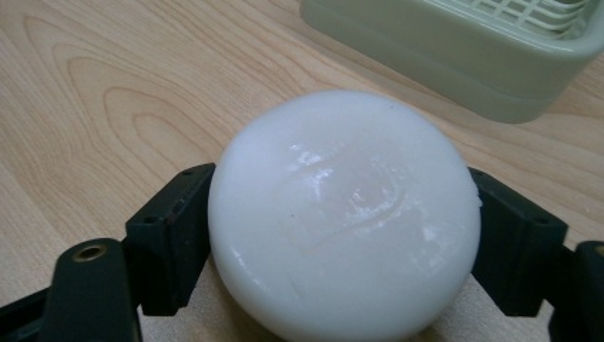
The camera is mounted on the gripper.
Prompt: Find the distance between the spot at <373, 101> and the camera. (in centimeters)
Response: 8.1 centimeters.

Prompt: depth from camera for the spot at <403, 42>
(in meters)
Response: 0.124 meters.

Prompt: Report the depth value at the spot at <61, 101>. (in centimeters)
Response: 13.1 centimeters.

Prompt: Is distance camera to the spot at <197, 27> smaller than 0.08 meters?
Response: No.

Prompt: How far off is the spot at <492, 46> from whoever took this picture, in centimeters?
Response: 10.4 centimeters.

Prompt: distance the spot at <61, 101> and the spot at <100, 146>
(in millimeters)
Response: 33 millimeters.

